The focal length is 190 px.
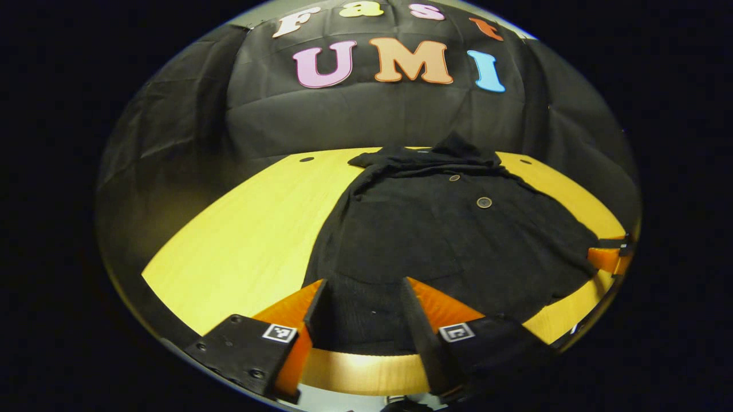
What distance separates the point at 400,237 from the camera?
19.0 cm

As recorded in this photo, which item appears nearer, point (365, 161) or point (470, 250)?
point (470, 250)

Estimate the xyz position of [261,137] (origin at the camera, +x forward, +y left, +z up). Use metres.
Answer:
(0.693, 0.491, 0.378)

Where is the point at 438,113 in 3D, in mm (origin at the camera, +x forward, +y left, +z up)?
(620, -302, 450)

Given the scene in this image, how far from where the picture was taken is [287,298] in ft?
0.320

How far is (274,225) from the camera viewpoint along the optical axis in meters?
0.227

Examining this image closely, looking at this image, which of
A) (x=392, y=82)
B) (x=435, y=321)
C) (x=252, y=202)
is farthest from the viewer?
(x=392, y=82)

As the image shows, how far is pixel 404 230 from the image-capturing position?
0.200m

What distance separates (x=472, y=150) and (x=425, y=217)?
275mm

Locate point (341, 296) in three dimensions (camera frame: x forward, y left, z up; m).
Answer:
(0.128, 0.020, -0.081)

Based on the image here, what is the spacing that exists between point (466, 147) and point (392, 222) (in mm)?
303

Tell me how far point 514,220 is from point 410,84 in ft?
2.311

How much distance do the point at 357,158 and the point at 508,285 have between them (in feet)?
1.350

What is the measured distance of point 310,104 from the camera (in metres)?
0.625

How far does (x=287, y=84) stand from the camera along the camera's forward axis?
570 mm

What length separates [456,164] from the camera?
344 mm

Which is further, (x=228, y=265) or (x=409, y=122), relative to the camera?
(x=409, y=122)

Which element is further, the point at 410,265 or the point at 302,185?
the point at 302,185

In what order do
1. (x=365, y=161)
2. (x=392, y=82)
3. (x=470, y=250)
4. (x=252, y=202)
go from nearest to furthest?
(x=470, y=250) → (x=252, y=202) → (x=365, y=161) → (x=392, y=82)

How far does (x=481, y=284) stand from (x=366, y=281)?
10.3 centimetres

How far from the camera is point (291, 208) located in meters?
0.269

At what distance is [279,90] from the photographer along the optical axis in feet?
1.907

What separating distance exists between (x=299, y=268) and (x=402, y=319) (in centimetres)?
10.7
